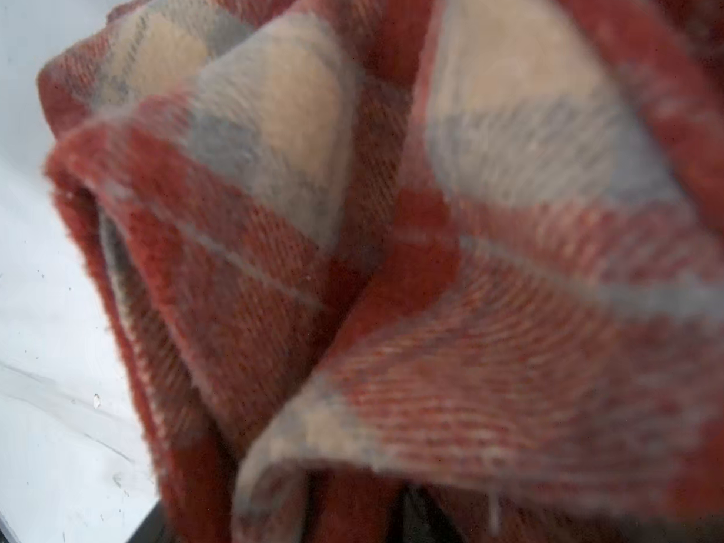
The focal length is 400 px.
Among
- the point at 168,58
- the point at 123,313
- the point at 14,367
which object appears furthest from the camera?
the point at 14,367

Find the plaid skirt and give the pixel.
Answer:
(477, 230)

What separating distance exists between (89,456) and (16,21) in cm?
21.1

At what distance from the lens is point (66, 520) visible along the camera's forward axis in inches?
7.82

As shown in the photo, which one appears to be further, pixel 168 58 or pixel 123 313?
pixel 168 58

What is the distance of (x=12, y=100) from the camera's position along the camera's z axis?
17.6 centimetres

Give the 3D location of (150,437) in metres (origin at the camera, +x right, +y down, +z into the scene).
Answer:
(-0.040, 0.030, 0.069)

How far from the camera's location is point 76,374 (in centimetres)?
18.2

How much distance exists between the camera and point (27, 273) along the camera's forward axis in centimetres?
18.7

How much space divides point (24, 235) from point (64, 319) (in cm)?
5.0

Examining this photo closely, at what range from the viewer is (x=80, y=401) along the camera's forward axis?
183mm

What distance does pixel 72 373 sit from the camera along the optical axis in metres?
0.182

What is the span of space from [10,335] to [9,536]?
0.446 ft

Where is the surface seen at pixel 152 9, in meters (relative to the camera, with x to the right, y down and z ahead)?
(-0.063, -0.074, 0.110)

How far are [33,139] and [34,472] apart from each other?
181 millimetres

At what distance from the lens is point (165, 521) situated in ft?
0.230

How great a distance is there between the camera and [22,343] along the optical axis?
0.639ft
